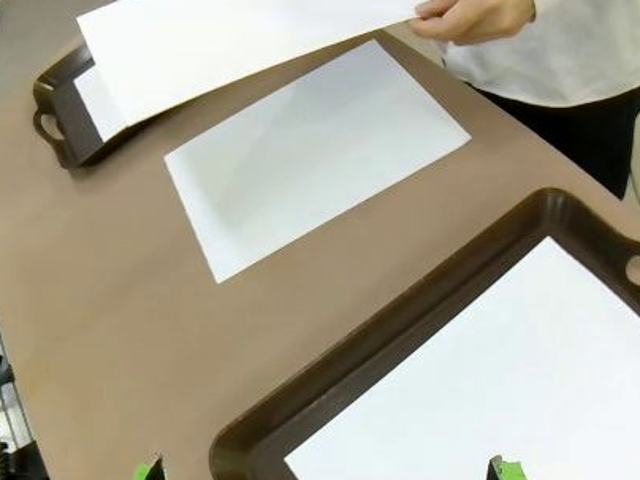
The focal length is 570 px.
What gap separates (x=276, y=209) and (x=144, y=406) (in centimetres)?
23.7

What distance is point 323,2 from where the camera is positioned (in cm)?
48.5

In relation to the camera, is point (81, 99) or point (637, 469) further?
point (81, 99)

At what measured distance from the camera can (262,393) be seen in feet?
1.591

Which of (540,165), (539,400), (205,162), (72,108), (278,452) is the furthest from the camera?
(72,108)

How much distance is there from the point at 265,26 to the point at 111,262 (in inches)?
12.53

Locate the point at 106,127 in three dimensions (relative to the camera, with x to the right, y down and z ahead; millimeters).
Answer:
(-291, -159, 742)

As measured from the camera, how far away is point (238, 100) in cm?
69.7

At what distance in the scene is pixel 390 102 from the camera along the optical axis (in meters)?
0.626

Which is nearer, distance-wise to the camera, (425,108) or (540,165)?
(540,165)

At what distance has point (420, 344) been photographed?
18.16 inches

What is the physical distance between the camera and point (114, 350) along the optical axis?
21.73 inches

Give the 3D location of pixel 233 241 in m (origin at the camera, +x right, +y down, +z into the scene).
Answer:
(-0.088, 0.001, 0.581)

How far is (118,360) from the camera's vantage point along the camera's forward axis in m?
0.545

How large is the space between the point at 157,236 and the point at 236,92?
0.217 meters

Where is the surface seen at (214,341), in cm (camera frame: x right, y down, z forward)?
(-9.9, 9.4, 52.6)

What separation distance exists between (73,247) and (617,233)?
58.6 centimetres

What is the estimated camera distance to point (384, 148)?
1.944 ft

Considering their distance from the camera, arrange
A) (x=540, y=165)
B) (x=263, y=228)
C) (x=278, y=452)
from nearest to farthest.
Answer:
(x=278, y=452), (x=540, y=165), (x=263, y=228)

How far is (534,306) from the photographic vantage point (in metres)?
0.451

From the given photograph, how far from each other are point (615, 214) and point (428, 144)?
0.202m

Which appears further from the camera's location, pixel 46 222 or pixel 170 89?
pixel 46 222

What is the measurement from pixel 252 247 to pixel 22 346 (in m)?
0.298
